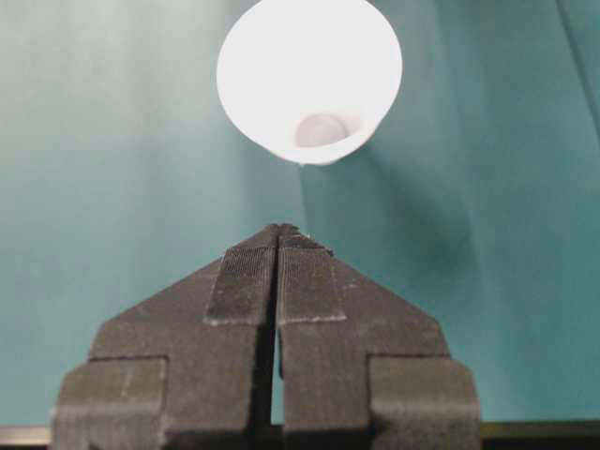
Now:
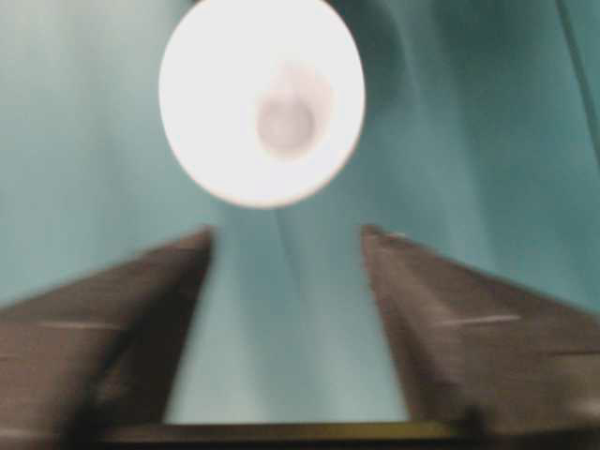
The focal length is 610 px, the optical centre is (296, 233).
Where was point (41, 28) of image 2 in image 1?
[109, 16]
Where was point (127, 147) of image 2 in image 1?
[167, 119]
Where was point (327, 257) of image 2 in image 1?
[344, 230]
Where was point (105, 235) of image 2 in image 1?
[133, 196]
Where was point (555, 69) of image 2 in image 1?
[570, 77]
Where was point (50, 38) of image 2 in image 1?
[115, 25]
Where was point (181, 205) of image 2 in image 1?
[209, 173]
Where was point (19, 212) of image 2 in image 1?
[56, 169]
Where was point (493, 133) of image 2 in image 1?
[511, 128]
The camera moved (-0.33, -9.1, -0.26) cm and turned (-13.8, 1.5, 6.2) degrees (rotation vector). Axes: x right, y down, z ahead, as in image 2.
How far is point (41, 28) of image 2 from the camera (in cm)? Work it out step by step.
Same point in image 1: (109, 16)
Lens distortion: small
Corrected for the turn = (109, 16) rotated by (13.8, -1.5, -6.2) degrees = (33, -145)
Disparity in y = -145 - 28 = -173 px
Pixels from centre = -145 - 233 = -378 px
Depth = (focal length * move down - pixels from centre * move ahead) / disparity = (610 * (-9.1) - (-378) * (-0.26)) / (-173) = (-5551 - 98.28) / (-173) = -5649.28 / (-173) = 32.7 cm
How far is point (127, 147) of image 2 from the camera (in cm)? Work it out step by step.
Same point in image 1: (167, 119)
Lens distortion: small
Corrected for the turn = (167, 119) rotated by (13.8, -1.5, -6.2) degrees = (119, -27)
Disparity in y = -27 - 147 = -174 px
Pixels from centre = -27 - 233 = -260 px
Depth = (focal length * move down - pixels from centre * move ahead) / disparity = (610 * (-9.1) - (-260) * (-0.26)) / (-174) = (-5551 - 67.6) / (-174) = -5618.6 / (-174) = 32.3 cm
